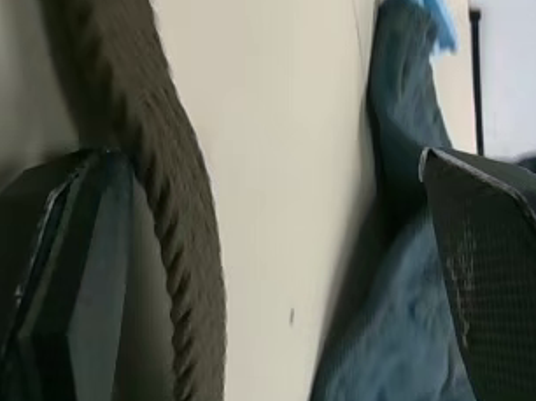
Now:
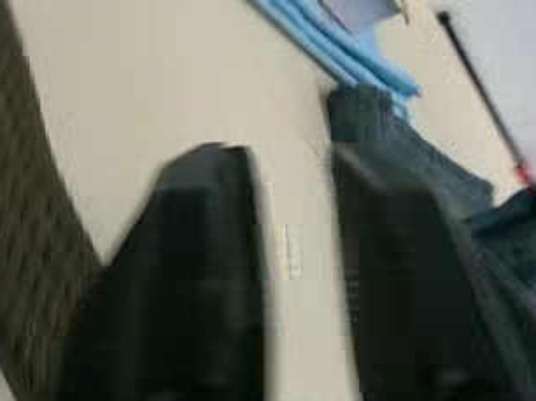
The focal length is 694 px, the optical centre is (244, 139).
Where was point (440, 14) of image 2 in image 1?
[473, 11]
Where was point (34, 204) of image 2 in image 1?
moved
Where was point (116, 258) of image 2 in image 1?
on the gripper
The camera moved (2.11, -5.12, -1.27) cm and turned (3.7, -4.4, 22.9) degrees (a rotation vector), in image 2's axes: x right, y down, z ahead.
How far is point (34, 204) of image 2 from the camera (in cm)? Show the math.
In image 1: it moved, so can't triangulate
Estimated depth ~ 13.2 cm
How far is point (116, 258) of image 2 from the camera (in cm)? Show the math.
In image 1: it moves with the camera, so can't triangulate
Estimated depth ~ 7.2 cm
